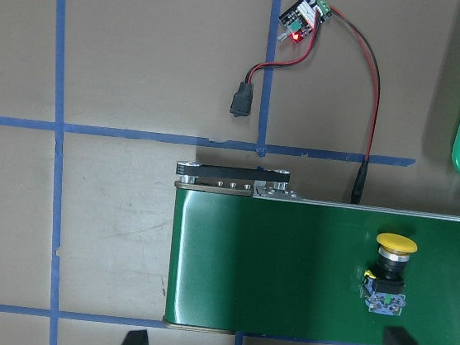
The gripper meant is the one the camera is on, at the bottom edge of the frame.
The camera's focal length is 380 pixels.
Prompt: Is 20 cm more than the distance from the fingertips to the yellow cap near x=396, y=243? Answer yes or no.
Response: No.

